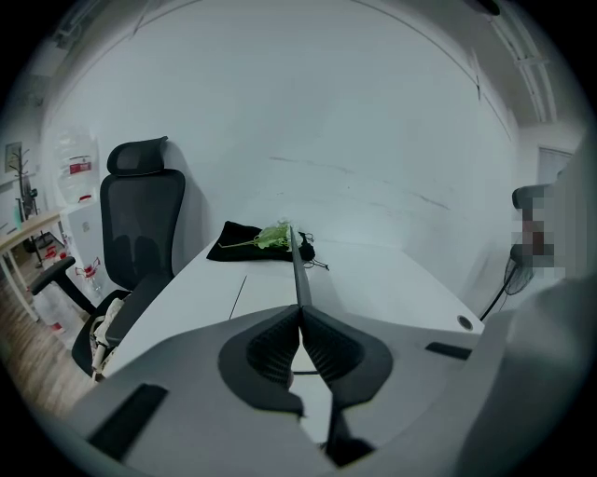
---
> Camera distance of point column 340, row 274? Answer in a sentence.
Point column 340, row 274 has a depth from the camera of 41.0 cm.
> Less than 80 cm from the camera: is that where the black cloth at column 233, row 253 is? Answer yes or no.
yes
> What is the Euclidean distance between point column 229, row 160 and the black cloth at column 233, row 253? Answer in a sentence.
A string stretched from point column 229, row 160 to the black cloth at column 233, row 253 would measure 37.1 cm.
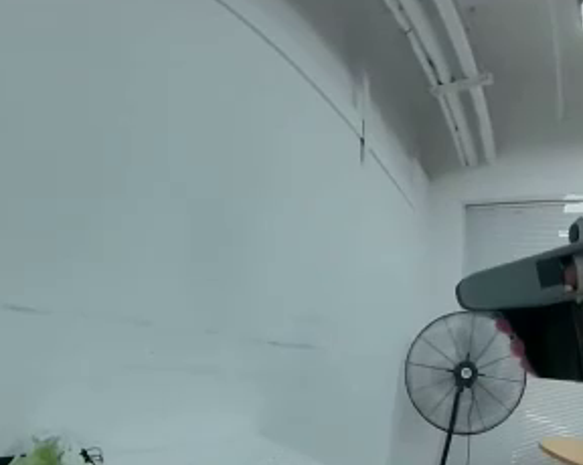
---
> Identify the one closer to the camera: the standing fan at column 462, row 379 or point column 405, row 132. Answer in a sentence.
From the camera's viewpoint, the closer of the standing fan at column 462, row 379 and point column 405, row 132 is the standing fan at column 462, row 379.
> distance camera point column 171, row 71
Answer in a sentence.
The distance from the camera to point column 171, row 71 is 78.6 cm.
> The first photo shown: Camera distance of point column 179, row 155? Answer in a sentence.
From the lens, point column 179, row 155 is about 44.8 cm away.
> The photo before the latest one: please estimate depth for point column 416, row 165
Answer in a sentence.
Along the camera's viewing axis, point column 416, row 165 is 51.1 cm out.
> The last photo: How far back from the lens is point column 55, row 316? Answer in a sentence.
The distance from the camera to point column 55, row 316 comes out to 45.5 cm.
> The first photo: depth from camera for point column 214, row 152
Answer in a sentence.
Along the camera's viewing axis, point column 214, row 152 is 46.3 cm out.
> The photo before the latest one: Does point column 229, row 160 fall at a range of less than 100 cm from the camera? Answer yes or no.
yes
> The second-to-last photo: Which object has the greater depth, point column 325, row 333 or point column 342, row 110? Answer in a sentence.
Of the two, point column 325, row 333 and point column 342, row 110, the farther is point column 342, row 110.
